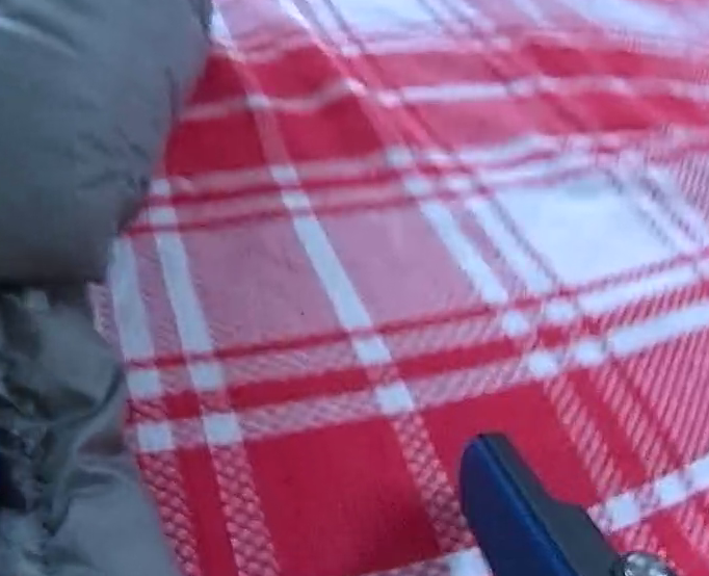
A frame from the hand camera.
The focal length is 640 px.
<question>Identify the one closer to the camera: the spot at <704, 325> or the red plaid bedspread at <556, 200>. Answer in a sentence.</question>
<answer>That's the spot at <704, 325>.</answer>
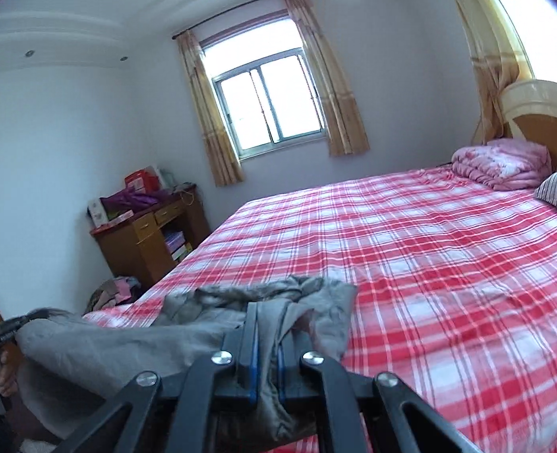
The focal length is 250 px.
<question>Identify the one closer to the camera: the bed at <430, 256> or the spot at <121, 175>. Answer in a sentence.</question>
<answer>That's the bed at <430, 256>.</answer>
